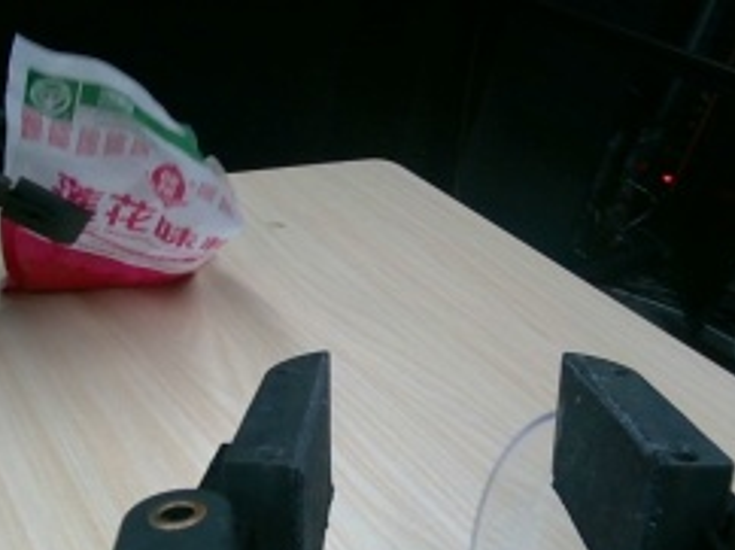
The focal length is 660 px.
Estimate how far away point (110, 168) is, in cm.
35.6
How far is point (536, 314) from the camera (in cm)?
54.7
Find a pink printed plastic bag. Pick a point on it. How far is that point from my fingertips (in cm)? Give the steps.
Where the fingertips would meet: pixel (440, 402), depth ≈ 11.2 cm
Pink printed plastic bag: pixel (95, 144), depth ≈ 34.5 cm
Forward = object depth - fingertip depth = 34.5 - 11.2 = 23.3 cm
Right of the fingertips ≈ -16.2 cm
Down from the fingertips ≈ -12.2 cm
Straight-line distance = sqrt(forward^2 + right^2 + down^2) = sqrt(23.3^2 + (-16.2)^2 + (-12.2)^2) = 30.9 cm
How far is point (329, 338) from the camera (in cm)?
46.2
